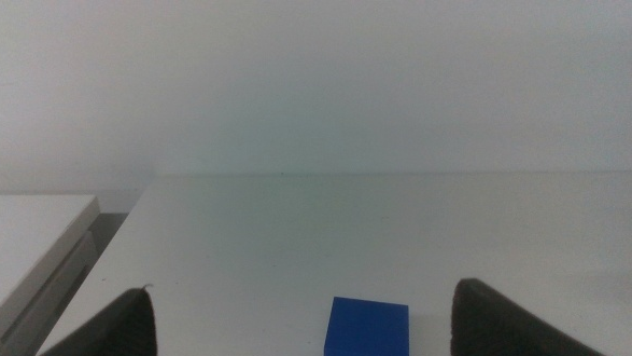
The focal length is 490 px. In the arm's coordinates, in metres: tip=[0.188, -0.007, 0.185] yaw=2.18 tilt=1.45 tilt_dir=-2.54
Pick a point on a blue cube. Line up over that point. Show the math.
Blue cube: at (367, 336)
Spot straight below the gripper: below the image
Gap right in the image ≈ 0.047 m
Gap up in the image ≈ 0.133 m
Image right, in the arm's axes = (cos(yaw), sin(yaw)) = (cos(2.18), sin(2.18)) = (-0.572, 0.820)
Image up, in the arm's axes = (-sin(yaw), cos(yaw)) = (-0.820, -0.572)
Move = gap right × image right + gap up × image up = 0.047 × (-0.572, 0.820) + 0.133 × (-0.820, -0.572) = (-0.136, -0.038) m
New position = tip + move = (0.188, -0.007) + (-0.136, -0.038) = (0.052, -0.045) m
Length of the move = √((-0.136)² + (-0.038)²) = 0.141 m
Lined up before the move (within 0.02 m)? 0.141 ≥ 0.02, so no
